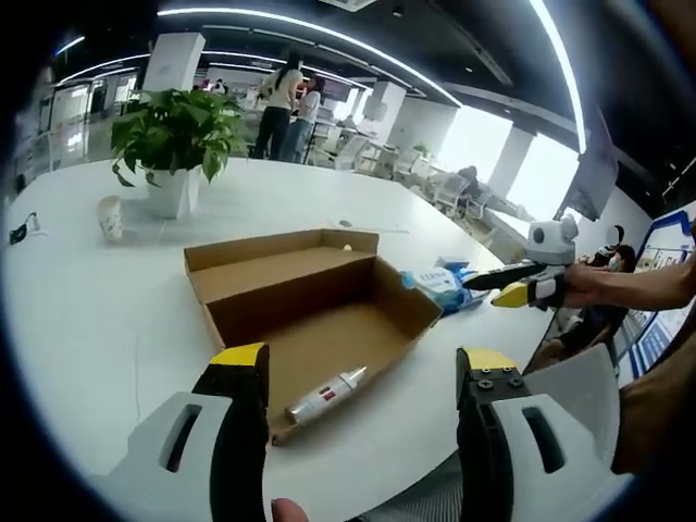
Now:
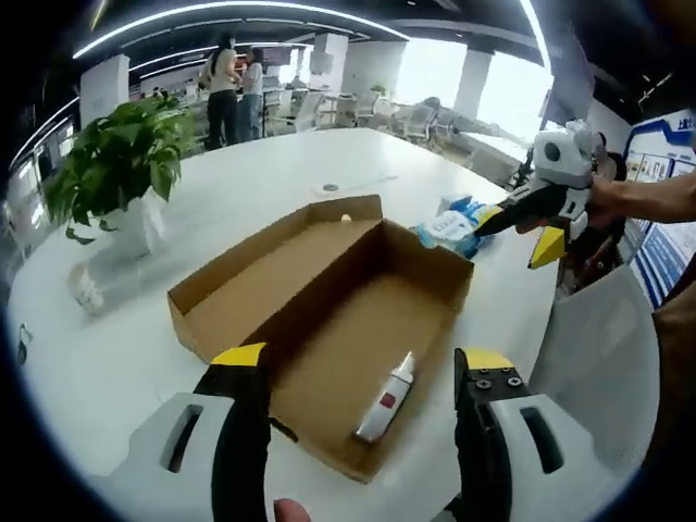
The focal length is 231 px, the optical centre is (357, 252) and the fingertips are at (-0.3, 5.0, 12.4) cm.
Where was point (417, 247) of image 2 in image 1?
[397, 285]
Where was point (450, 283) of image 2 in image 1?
[417, 322]
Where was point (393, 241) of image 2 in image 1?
[379, 276]
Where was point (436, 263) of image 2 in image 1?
[409, 302]
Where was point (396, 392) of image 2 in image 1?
[338, 391]
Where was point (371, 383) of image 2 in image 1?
[319, 377]
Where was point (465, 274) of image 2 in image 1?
[432, 317]
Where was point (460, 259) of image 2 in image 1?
[431, 303]
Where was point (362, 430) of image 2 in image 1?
[296, 410]
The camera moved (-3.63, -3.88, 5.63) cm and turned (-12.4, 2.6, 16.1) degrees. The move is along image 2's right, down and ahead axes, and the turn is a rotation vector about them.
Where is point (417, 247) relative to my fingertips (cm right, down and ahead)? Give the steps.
Same point in image 1: (397, 285)
Lens distortion: small
Corrected for the turn = (397, 285) rotated by (12.4, -2.6, -16.1) degrees = (387, 225)
Disparity in x = 387 - 417 = -30 px
Pixels from centre = 387 - 357 = 30 px
Depth = (focal length * move right - pixels from centre * move ahead) / disparity = (231 * (-3.63) - 30 * 5.63) / (-30) = (-838.53 - 168.9) / (-30) = -1007.43 / (-30) = 33.6 cm
Right of the camera ≈ 8.9 cm
Down from the camera ≈ -0.8 cm
From the fingertips = (right, down, depth) - fingertips = (8.9, -0.8, 33.6) - (-0.3, 5.0, 12.4) = (9.2, -5.8, 21.2) cm
Is that point where the fingertips would close? no
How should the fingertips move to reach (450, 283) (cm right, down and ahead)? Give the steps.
Same point in image 1: (417, 322)
Lens distortion: small
Corrected for the turn = (417, 322) rotated by (12.4, -2.6, -16.1) degrees = (414, 253)
Disparity in x = 414 - 450 = -36 px
Pixels from centre = 414 - 357 = 57 px
Depth = (focal length * move right - pixels from centre * move ahead) / disparity = (231 * (-3.63) - 57 * 5.63) / (-36) = (-838.53 - 320.91) / (-36) = -1159.44 / (-36) = 32.2 cm
Right of the camera ≈ 13.8 cm
Down from the camera ≈ 4.6 cm
From the fingertips = (right, down, depth) - fingertips = (13.8, 4.6, 32.2) - (-0.3, 5.0, 12.4) = (14.1, -0.4, 19.8) cm
Is that point where the fingertips would close? no
